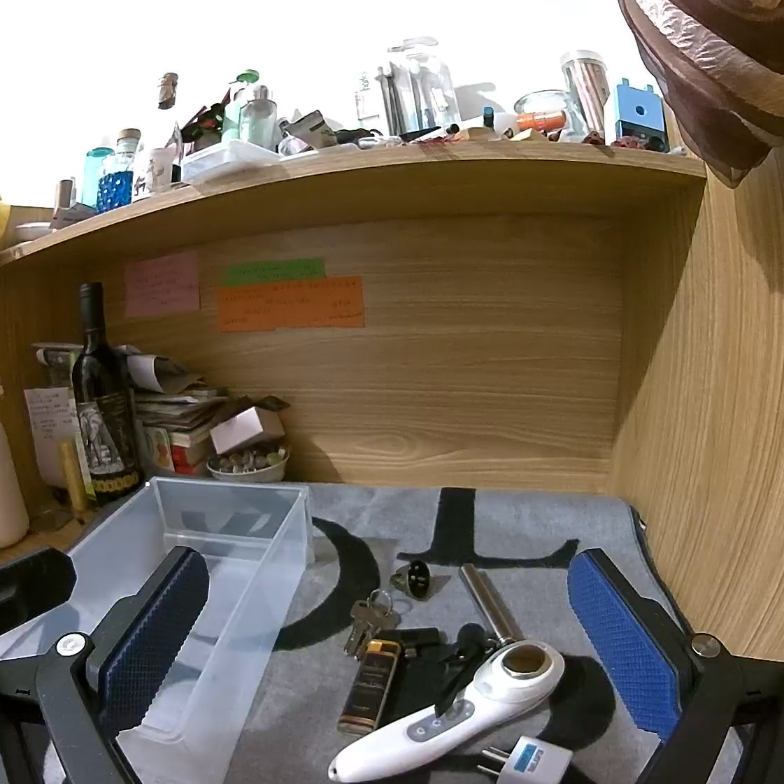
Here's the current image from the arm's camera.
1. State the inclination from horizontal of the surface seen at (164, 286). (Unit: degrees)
90
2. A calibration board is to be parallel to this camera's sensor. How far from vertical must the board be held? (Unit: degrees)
13
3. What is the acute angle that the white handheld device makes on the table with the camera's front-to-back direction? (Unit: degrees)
67
